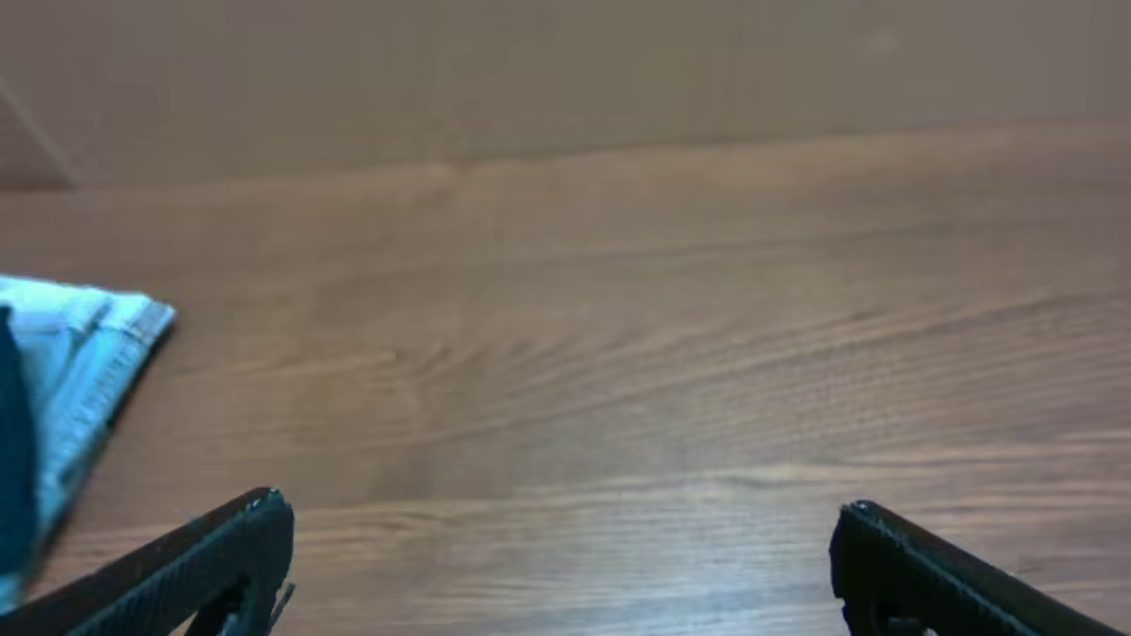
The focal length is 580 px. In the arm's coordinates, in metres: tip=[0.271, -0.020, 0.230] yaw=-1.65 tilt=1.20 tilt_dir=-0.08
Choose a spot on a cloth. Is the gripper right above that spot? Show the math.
Cloth: at (83, 329)
Where the gripper would land: below the picture
Gap right in the picture: about -0.334 m
Gap up in the picture: about 0.220 m
Picture right, in the arm's axes = (cos(yaw), sin(yaw)) = (cos(-1.65), sin(-1.65)) = (-0.079, -0.997)
Picture up, in the arm's axes = (-sin(yaw), cos(yaw)) = (0.997, -0.079)
Move = gap right * picture right + gap up * picture up = -0.334 * (-0.079, -0.997) + 0.220 * (0.997, -0.079) = (0.246, 0.316) m
Target = tip + move = (0.271, -0.020) + (0.246, 0.316) = (0.517, 0.296) m
Length of the move = sqrt(0.246^2 + 0.316^2) = 0.400 m
Lined up (within 0.02 m)? 0.400 >= 0.02, so no
